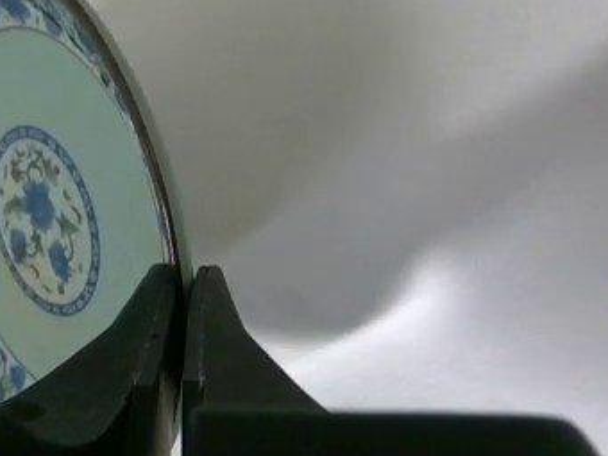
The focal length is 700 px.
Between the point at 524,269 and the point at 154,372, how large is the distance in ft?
0.48

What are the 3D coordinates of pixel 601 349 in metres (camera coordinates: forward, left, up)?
(0.206, -0.081, -0.033)

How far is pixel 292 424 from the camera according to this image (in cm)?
3.4

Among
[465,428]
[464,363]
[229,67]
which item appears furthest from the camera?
[229,67]

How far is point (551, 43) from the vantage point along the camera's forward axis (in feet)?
0.66

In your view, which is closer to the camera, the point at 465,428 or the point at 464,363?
the point at 465,428

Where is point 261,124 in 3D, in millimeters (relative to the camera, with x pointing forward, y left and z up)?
(242, 15, 36)

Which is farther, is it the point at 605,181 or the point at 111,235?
the point at 605,181

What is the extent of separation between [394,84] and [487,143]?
34 mm

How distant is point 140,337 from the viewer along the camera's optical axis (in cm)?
10.1

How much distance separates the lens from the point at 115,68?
0.15 metres

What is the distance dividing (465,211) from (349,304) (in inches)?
1.96

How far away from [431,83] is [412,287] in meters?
0.06

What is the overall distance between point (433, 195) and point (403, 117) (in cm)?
2.6

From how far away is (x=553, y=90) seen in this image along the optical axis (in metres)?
0.20

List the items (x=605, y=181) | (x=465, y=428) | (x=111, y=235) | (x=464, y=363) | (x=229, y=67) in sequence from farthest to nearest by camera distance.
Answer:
(x=229, y=67)
(x=464, y=363)
(x=605, y=181)
(x=111, y=235)
(x=465, y=428)

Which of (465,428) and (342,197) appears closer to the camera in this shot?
(465,428)

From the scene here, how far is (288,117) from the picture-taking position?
238 millimetres

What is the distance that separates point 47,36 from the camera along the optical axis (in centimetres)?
16.5

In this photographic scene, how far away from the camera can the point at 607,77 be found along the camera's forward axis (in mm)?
195

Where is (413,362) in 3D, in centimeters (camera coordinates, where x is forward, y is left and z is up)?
(23.0, -3.4, -4.2)

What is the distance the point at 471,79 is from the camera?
0.21 metres

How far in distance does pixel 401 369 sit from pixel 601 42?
4.44 inches
